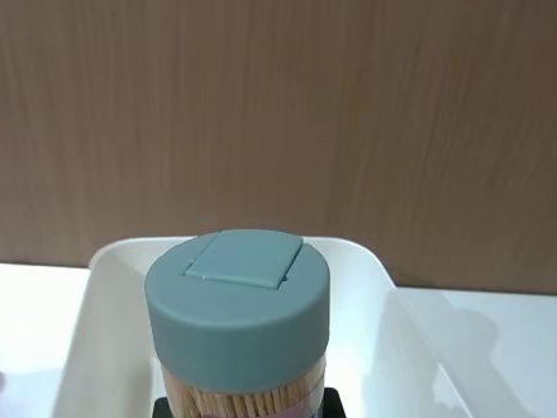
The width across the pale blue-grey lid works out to 1.7 inches.
